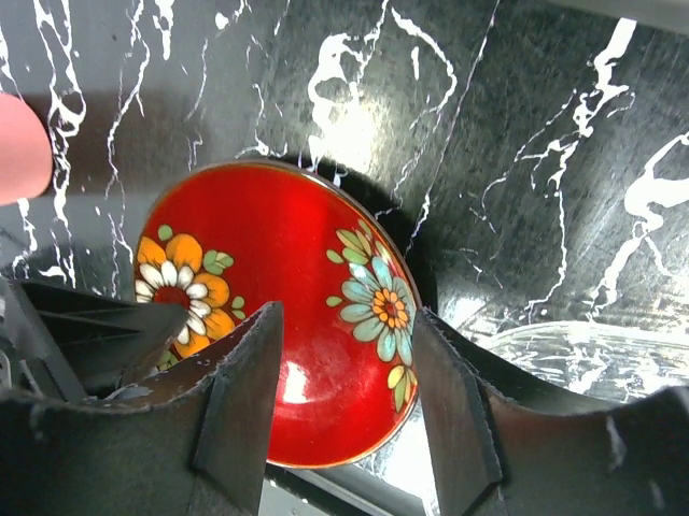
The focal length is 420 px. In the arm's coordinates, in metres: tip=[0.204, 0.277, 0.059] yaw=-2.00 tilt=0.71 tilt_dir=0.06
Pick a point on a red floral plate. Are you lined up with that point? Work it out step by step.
Red floral plate: at (244, 235)
Spot straight below the gripper: (378, 286)
Error right in the picture ≈ -0.067 m
Error up in the picture ≈ 0.018 m
Picture right, in the arm's axes = (cos(yaw), sin(yaw)) = (cos(-2.00), sin(-2.00)) = (-0.416, -0.909)
Picture up, in the arm's axes = (-sin(yaw), cos(yaw)) = (0.909, -0.416)
Move = error right · picture right + error up · picture up = -0.067 · (-0.416, -0.909) + 0.018 · (0.909, -0.416) = (0.044, 0.053) m
Goal = tip + move = (0.204, 0.277) + (0.044, 0.053) = (0.248, 0.330) m
Length of the move = √(0.044² + 0.053²) = 0.069 m
Lined up (within 0.02 m)? 0.069 ≥ 0.02, so no
